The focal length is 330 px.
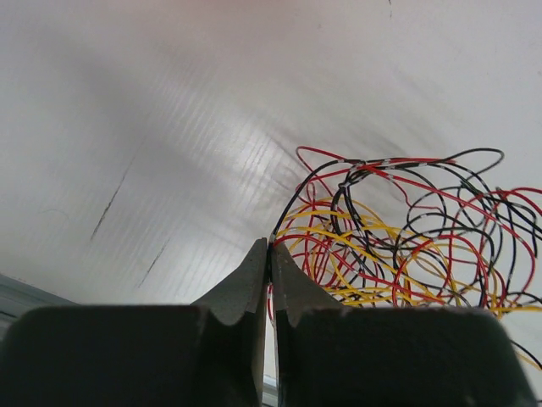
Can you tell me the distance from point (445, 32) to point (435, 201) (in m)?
0.12

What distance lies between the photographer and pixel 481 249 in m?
0.26

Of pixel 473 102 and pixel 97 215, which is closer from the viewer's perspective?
pixel 97 215

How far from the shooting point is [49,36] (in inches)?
7.05

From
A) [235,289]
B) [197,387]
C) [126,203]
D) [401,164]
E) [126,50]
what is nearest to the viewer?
[197,387]

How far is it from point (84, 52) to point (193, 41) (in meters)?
0.06

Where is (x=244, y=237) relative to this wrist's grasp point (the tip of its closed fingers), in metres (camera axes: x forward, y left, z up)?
(0.077, 0.009, -0.001)

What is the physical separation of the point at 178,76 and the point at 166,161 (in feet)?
0.17

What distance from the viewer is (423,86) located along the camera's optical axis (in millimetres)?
222

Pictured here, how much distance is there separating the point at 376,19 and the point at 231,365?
228 millimetres

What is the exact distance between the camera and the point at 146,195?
208mm

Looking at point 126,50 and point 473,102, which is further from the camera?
point 473,102

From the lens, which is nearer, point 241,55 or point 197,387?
point 197,387

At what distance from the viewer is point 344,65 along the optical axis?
21.0 cm

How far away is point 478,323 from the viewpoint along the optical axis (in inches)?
1.20

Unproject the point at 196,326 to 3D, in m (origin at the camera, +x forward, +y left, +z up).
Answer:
(0.032, 0.006, -0.011)

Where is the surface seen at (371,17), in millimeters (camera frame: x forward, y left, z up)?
(205, -72, 124)

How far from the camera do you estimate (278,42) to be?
7.86 inches

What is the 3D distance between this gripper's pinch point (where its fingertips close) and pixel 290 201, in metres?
0.08

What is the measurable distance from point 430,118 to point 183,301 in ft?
0.71

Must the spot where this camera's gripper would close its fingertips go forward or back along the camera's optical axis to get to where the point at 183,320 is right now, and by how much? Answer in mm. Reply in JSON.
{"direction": "back", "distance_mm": 118}

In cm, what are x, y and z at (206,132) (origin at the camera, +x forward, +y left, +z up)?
(20.5, 3.3, 4.9)

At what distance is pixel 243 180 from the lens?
0.710 feet

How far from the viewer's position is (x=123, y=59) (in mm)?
188

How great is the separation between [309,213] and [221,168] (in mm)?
64

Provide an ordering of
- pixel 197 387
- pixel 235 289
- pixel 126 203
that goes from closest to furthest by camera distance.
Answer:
pixel 197 387 → pixel 235 289 → pixel 126 203

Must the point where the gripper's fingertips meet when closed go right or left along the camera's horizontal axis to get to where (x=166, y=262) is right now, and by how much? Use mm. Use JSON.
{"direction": "left", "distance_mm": 60}
